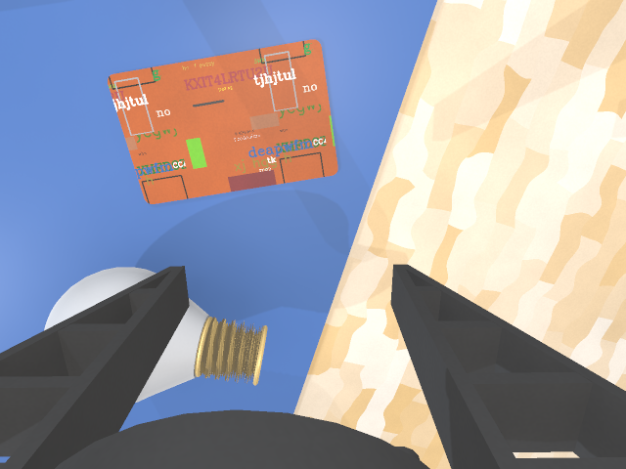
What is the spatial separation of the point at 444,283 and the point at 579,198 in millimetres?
71

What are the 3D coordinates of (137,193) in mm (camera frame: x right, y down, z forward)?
(-77, -18, 174)

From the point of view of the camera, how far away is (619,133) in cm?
17.0

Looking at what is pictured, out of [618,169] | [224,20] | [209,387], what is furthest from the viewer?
[209,387]

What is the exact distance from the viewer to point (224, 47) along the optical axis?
0.505 feet

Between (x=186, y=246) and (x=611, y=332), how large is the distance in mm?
219

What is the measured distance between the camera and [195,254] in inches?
7.24

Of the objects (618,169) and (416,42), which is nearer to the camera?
(416,42)

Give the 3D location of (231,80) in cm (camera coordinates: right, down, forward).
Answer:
(-3.3, -6.1, 15.7)

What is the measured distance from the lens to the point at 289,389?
0.212 metres

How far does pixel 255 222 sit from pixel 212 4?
0.287 feet

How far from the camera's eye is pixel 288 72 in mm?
157

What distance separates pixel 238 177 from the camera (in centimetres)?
17.1

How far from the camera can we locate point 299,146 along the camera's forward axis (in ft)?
0.547

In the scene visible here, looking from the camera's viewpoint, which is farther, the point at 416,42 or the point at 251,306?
the point at 251,306

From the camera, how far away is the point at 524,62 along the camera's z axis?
0.159 m

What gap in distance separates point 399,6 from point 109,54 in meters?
0.114
